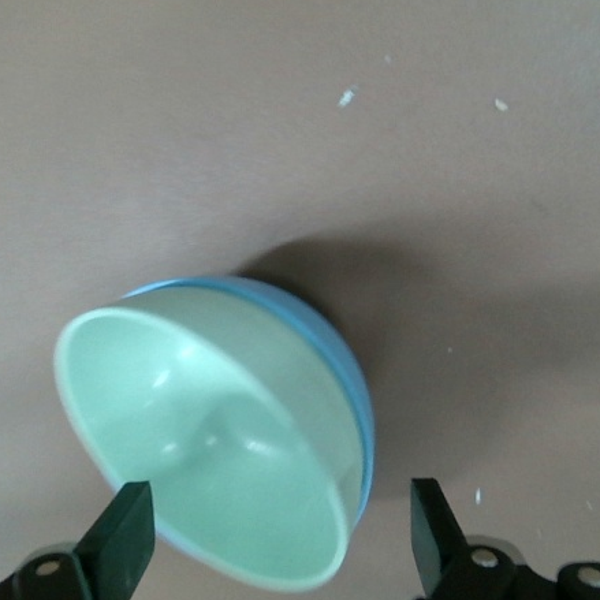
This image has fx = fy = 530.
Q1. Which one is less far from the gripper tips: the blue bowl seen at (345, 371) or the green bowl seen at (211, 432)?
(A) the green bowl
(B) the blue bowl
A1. (B)

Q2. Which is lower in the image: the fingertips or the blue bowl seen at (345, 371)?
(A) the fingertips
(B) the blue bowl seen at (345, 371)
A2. (A)

